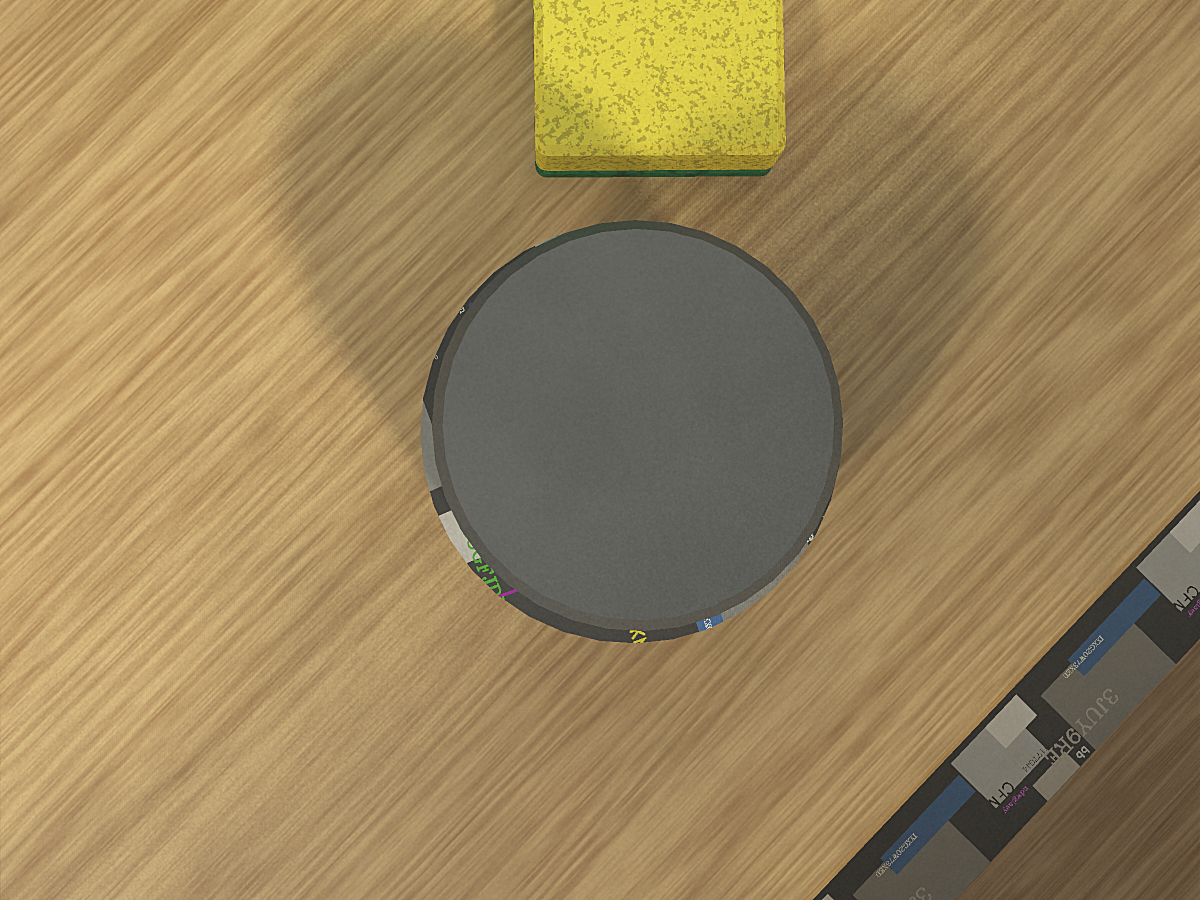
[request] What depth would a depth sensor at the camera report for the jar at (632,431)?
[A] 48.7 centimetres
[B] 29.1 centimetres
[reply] [B] 29.1 centimetres
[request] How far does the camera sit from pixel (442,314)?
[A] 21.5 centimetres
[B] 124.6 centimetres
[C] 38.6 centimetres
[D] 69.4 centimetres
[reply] [C] 38.6 centimetres
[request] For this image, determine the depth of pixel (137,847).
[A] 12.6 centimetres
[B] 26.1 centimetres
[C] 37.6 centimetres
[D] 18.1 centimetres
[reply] [C] 37.6 centimetres
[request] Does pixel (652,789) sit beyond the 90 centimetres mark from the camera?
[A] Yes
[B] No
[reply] [B] No
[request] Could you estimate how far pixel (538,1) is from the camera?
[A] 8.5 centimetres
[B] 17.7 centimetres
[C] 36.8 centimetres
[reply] [C] 36.8 centimetres
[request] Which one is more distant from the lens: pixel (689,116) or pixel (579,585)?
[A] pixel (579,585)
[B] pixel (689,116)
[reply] [B] pixel (689,116)
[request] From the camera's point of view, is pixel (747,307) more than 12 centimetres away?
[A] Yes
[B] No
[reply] [A] Yes
